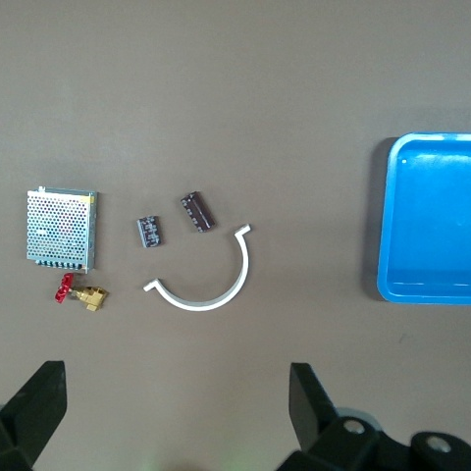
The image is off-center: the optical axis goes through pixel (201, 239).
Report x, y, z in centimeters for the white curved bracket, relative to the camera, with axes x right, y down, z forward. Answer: (-2.5, 10.7, 62.7)
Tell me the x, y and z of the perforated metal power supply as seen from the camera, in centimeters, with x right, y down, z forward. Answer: (-21.7, -3.8, 59.2)
